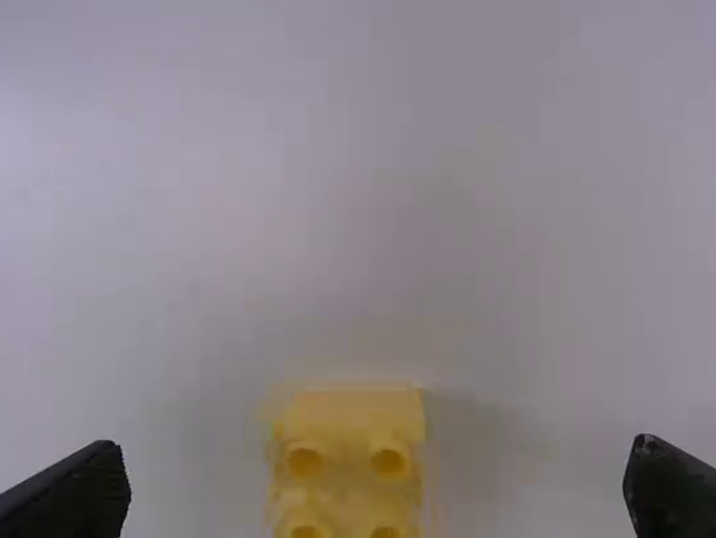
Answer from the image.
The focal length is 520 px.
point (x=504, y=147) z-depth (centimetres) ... 11.5
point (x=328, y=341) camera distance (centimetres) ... 12.2
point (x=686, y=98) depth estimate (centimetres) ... 11.2
